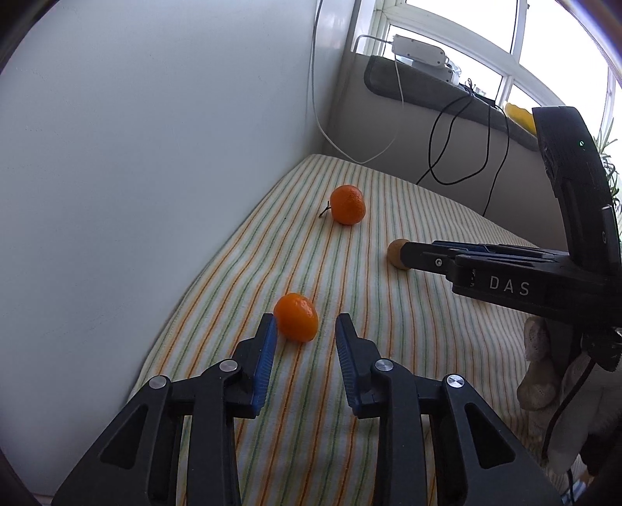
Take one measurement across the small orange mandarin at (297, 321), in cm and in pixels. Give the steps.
Real size: about 2.8 cm
Edge pixels: (289, 293), (303, 342)
Size in pixels = sqrt((303 - 289)^2 + (342 - 293)^2) = 51 px
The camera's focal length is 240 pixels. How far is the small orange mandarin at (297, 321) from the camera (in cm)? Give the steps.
Distance = focal length * real size / size in pixels = 240 * 2.8 / 51 = 13.2 cm
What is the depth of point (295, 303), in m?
0.13
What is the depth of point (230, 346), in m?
0.12
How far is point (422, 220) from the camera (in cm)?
25.7
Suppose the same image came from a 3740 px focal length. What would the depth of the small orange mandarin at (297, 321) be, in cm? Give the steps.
Distance = focal length * real size / size in pixels = 3740 * 2.8 / 51 = 205.3 cm
